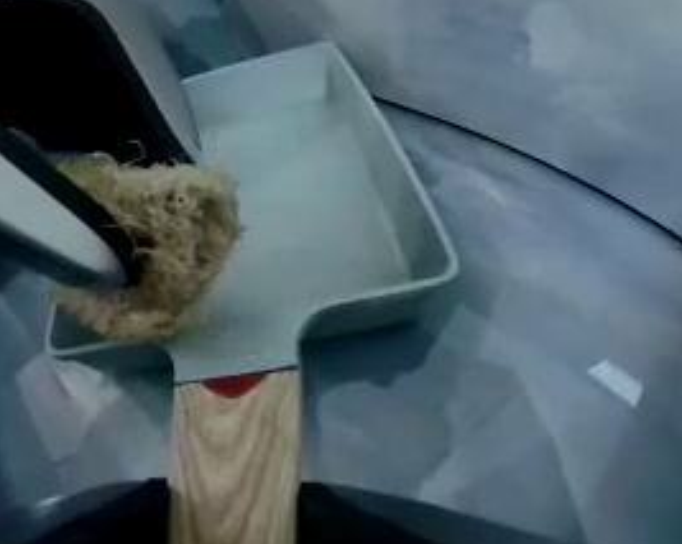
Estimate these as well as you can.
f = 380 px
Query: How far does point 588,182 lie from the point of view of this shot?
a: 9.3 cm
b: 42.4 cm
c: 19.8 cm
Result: c
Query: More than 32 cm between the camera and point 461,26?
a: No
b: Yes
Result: a
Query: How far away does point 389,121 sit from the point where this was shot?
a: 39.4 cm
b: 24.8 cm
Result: b
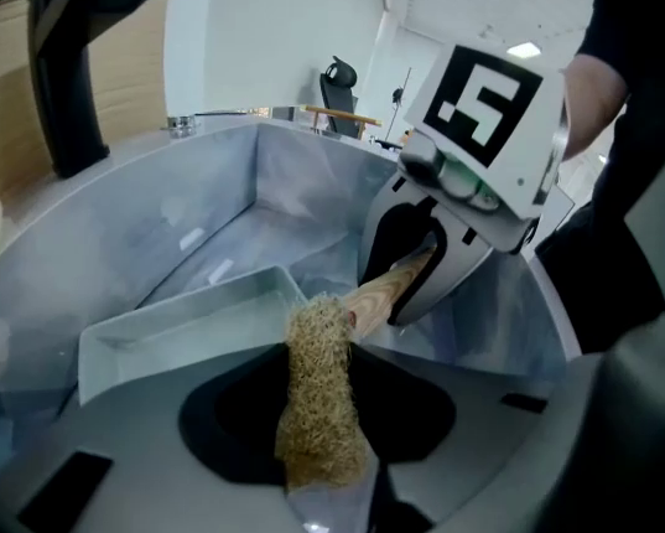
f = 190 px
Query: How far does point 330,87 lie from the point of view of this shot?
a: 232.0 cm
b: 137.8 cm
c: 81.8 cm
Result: c
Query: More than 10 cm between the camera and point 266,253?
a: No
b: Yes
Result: b
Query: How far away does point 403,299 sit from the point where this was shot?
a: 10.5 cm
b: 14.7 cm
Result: b
